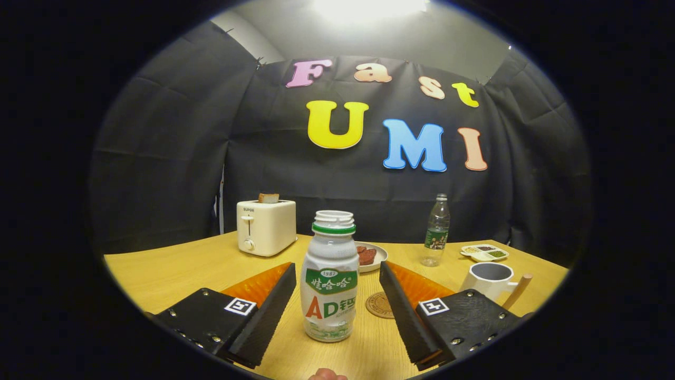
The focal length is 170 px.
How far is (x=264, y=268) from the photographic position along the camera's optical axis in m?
0.323

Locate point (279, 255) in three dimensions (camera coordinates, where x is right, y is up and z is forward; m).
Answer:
(-0.165, -0.175, 0.405)

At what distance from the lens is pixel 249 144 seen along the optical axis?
2.462ft

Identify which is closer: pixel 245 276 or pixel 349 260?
pixel 349 260

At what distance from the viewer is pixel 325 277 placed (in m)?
0.123

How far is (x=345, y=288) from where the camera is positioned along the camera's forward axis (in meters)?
0.127

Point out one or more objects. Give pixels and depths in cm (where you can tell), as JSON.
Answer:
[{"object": "wooden table", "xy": [174, 274]}, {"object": "bottle", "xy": [329, 279], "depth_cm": 12.3}]

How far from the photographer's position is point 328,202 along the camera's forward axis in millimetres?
758

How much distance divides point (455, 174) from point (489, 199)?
0.319m

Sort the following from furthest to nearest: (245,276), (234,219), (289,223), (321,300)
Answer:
1. (234,219)
2. (289,223)
3. (245,276)
4. (321,300)

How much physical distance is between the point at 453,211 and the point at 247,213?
902 millimetres

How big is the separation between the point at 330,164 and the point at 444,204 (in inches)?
20.73

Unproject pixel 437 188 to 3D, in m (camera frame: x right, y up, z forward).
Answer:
(0.474, 0.046, 0.770)

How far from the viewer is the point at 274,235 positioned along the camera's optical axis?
0.396 metres

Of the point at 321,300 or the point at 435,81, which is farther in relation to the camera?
the point at 435,81

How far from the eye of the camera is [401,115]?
2.553 feet

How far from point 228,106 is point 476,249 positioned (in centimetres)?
134.6

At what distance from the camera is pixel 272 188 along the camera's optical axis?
753 millimetres
